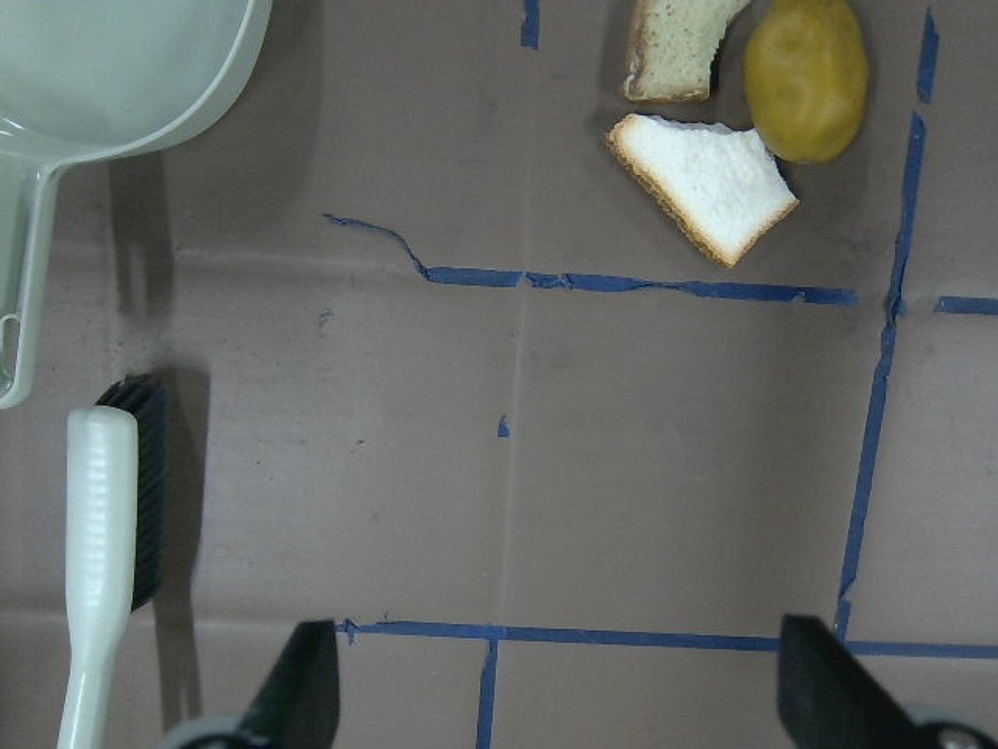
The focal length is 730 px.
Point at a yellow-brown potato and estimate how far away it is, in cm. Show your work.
Pixel: (803, 75)
Opposite edges: (744, 81), (867, 81)
Size in pixels = 867 - 744 = 123 px
True size ~ 6.4 cm
Distance from the camera = focal length * true size / size in pixels = 730 * 6.4 / 123 = 38.0 cm
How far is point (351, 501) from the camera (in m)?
0.477
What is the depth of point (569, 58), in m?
0.429
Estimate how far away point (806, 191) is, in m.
0.445
